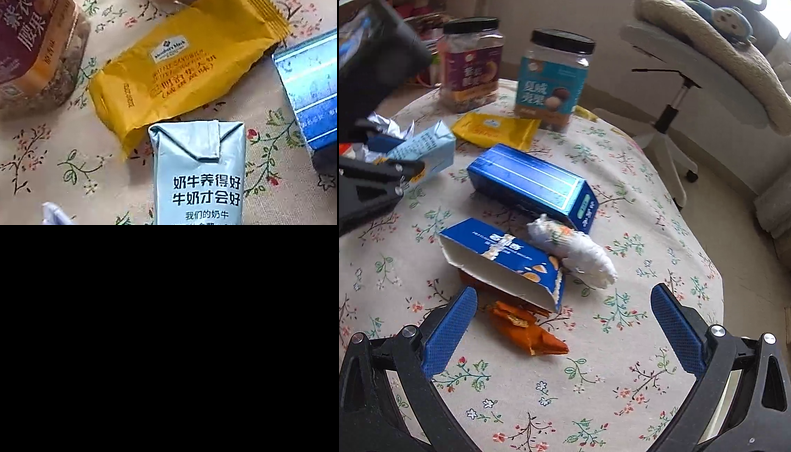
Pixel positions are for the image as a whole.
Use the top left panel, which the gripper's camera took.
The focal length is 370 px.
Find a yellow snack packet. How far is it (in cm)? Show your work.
Location: (189, 62)
Opposite edges: (102, 123), (271, 1)
Size in the image = √((271 - 102)² + (123 - 1)²) = 208 px
Physical size ≈ 12.7 cm
Depth = focal length · physical size / size in the image = 370 · 12.7 / 208 = 22.6 cm
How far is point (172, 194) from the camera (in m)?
0.11
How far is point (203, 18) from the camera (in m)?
0.22
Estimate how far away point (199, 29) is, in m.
0.22
